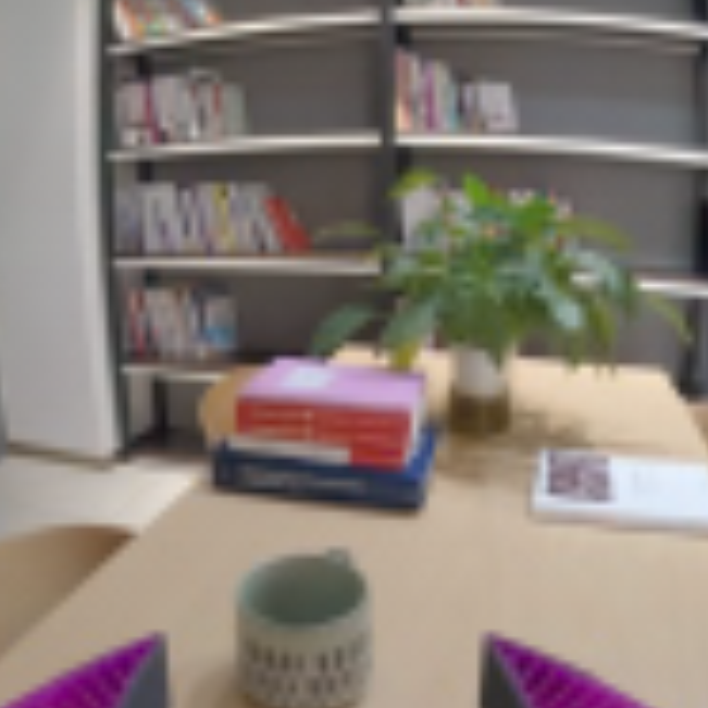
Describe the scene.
A light wooden table holds a patterned mug, a stack of books, a leafy plant in a vase and a white book or booklet. Behind it are dark-framed shelves with rows of books. Two purple gripper fingers show at the bottom edge.
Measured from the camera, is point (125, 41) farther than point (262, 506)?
Yes.
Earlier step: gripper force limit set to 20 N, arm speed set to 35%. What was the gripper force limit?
The gripper force limit was set to 20 N.
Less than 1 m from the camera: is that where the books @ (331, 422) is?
Yes.
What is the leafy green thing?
A potted plant or cuttings in a vase
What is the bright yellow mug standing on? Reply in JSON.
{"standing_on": "light wooden table", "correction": "the mug is pale grey-green with dark marks, not bright yellow"}
